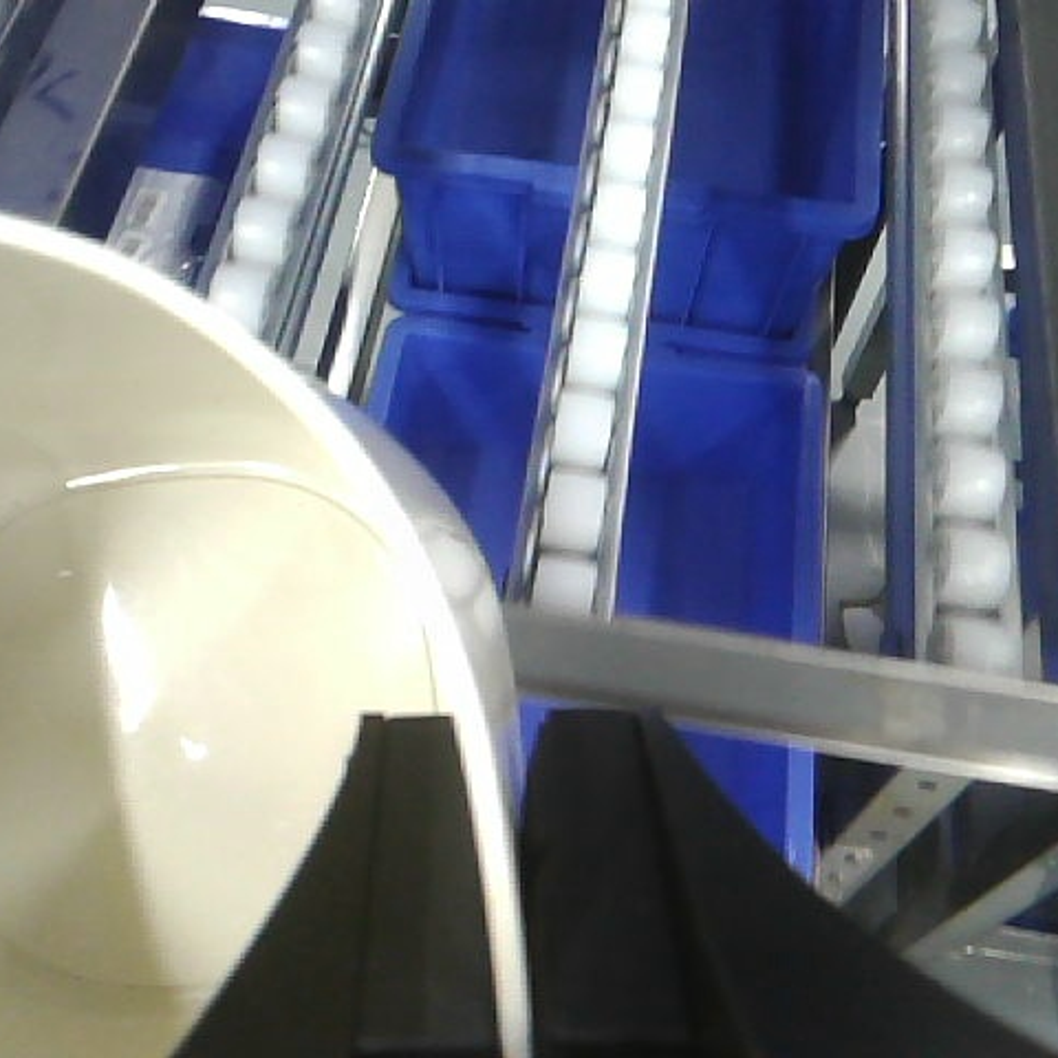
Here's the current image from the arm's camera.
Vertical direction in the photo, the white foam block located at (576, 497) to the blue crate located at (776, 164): up.
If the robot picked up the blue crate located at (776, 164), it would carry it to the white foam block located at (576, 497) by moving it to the left in the frame.
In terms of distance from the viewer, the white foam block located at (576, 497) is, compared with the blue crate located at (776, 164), closer.
